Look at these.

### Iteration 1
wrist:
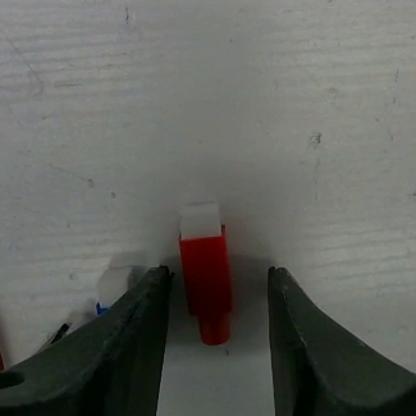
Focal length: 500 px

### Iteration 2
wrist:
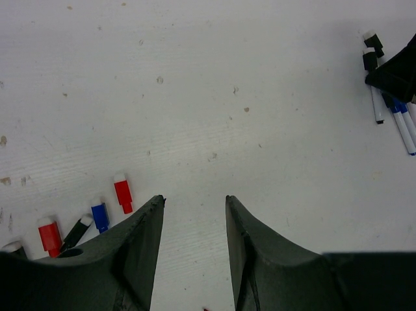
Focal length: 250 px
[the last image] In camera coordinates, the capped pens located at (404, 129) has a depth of 37.4 cm.
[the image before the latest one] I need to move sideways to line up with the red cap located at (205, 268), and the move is 0.5 cm to the left.
